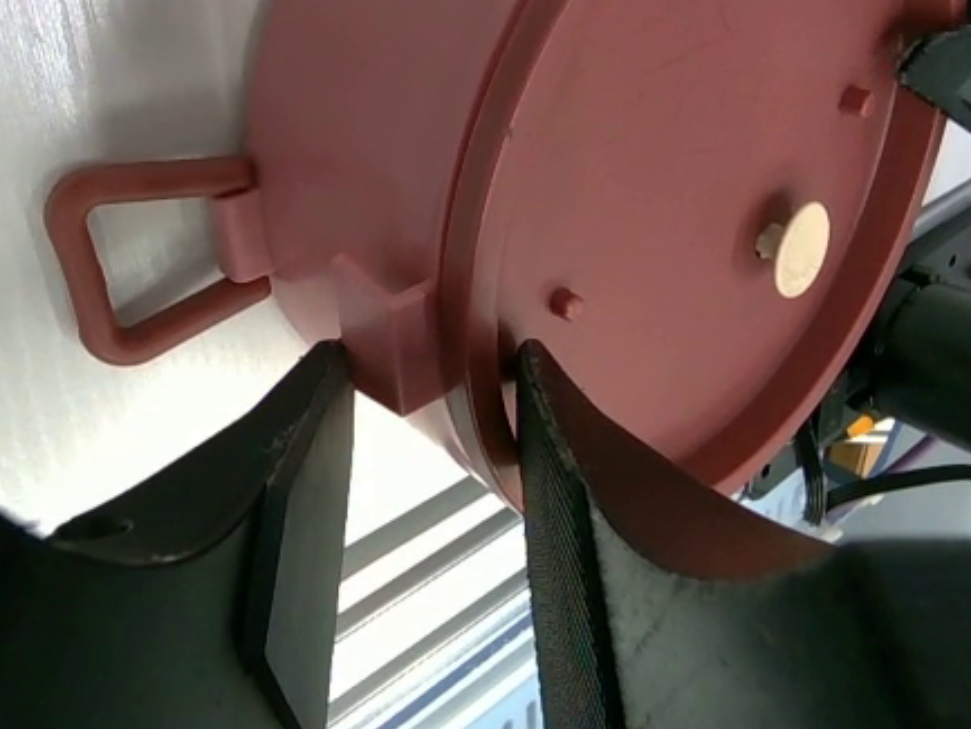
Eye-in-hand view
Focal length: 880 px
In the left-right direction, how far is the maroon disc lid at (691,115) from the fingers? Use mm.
47 millimetres to the right

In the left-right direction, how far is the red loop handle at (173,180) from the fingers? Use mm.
46 millimetres to the left

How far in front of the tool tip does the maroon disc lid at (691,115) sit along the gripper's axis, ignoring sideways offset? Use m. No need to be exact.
0.04 metres

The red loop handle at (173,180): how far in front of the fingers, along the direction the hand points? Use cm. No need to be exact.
3 centimetres

